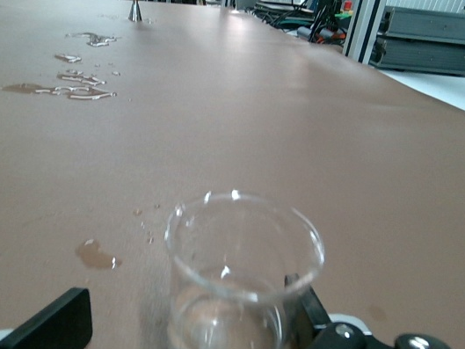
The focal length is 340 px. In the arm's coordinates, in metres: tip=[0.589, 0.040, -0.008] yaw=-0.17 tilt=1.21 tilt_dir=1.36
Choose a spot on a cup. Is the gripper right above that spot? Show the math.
Cup: pixel (234, 243)
Spot straight below the gripper: (189, 280)
Error right in the image ≈ 0.025 m
Error up in the image ≈ 0.032 m
Image right, in the arm's axes = (cos(yaw), sin(yaw)) = (cos(-0.17), sin(-0.17)) = (0.986, -0.169)
Image up, in the arm's axes = (-sin(yaw), cos(yaw)) = (0.169, 0.986)
Move = error right × image right + error up × image up = 0.025 × (0.986, -0.169) + 0.032 × (0.169, 0.986) = (0.030, 0.027) m
New position = tip + move = (0.589, 0.040) + (0.030, 0.027) = (0.619, 0.067) m
Length of the move = √(0.030² + 0.027²) = 0.040 m
Lined up (within 0.02 m)? 0.040 ≥ 0.02, so no
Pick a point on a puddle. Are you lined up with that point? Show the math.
Puddle: pixel (90, 251)
Spot straight below the gripper: (189, 280)
Error right in the image ≈ -0.053 m
Error up in the image ≈ 0.018 m
Image right, in the arm's axes = (cos(yaw), sin(yaw)) = (cos(-0.17), sin(-0.17)) = (0.986, -0.169)
Image up, in the arm's axes = (-sin(yaw), cos(yaw)) = (0.169, 0.986)
Move = error right × image right + error up × image up = -0.053 × (0.986, -0.169) + 0.018 × (0.169, 0.986) = (-0.049, 0.027) m
New position = tip + move = (0.589, 0.040) + (-0.049, 0.027) = (0.540, 0.067) m
Length of the move = √((-0.049)² + 0.027²) = 0.056 m
Lined up (within 0.02 m)? 0.056 ≥ 0.02, so no
